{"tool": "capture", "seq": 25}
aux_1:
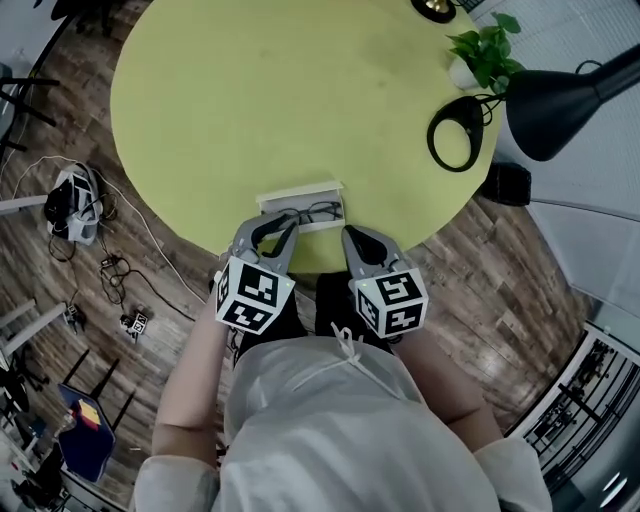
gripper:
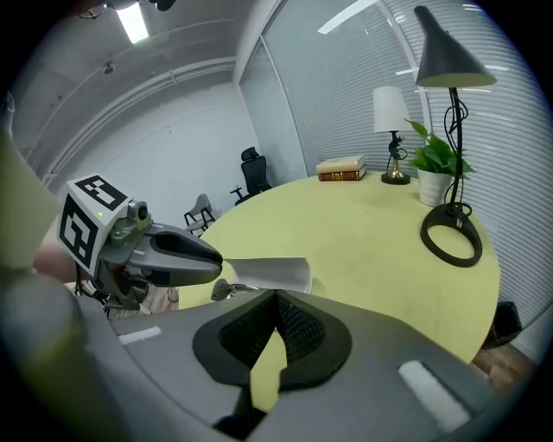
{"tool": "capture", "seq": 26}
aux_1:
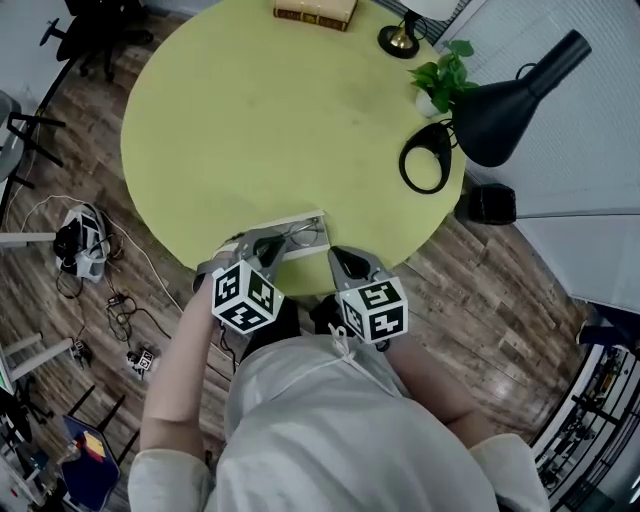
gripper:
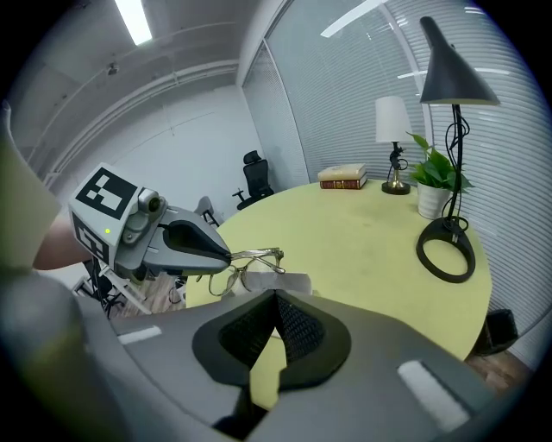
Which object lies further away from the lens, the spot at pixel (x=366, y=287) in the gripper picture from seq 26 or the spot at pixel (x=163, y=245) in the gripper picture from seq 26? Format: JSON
{"answer": "spot at pixel (x=366, y=287) in the gripper picture from seq 26"}
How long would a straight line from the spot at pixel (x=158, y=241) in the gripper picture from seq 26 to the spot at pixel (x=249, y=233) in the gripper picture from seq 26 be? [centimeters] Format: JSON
{"answer_cm": 37.6}
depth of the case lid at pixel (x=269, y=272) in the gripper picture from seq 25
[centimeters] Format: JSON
{"answer_cm": 21.5}
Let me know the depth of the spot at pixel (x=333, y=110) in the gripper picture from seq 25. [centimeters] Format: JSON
{"answer_cm": 72.0}
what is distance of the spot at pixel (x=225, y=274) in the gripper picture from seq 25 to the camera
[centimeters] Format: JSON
{"answer_cm": 27.0}
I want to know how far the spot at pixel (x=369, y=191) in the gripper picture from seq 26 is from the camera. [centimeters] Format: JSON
{"answer_cm": 51.3}
